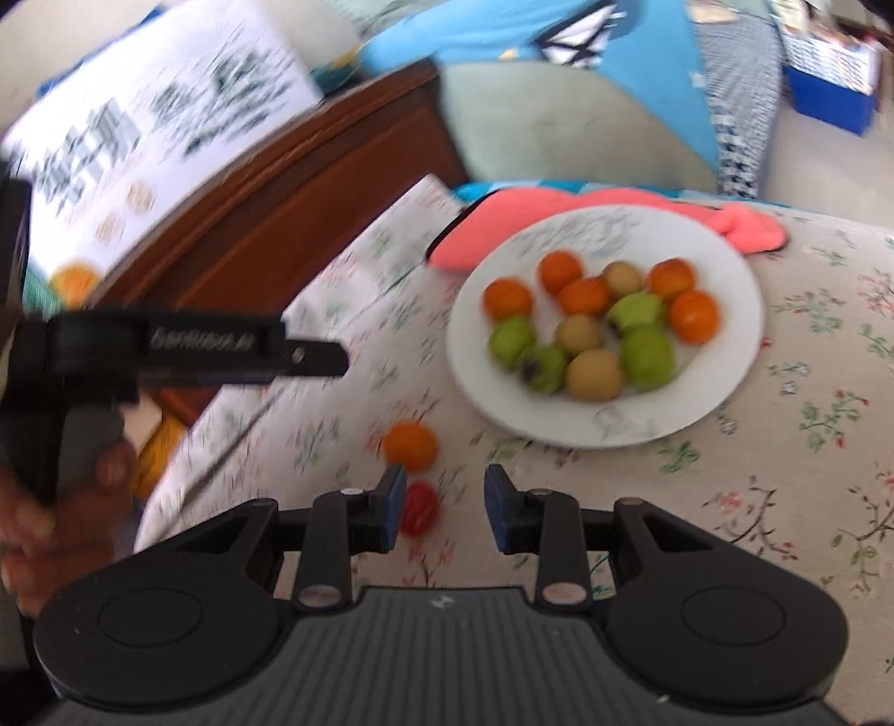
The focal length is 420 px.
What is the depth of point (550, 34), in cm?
28.4
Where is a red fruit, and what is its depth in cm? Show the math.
Position in the image: (419, 507)
Edge pixels: (415, 539), (426, 481)
Apparent size = √((426 - 415)² + (539 - 481)²) = 59 px
Real size ≈ 3.1 cm
Depth = focal length × real size / apparent size = 420 × 3.1 / 59 = 22.1 cm
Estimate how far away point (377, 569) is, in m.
0.207
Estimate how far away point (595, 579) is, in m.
0.159
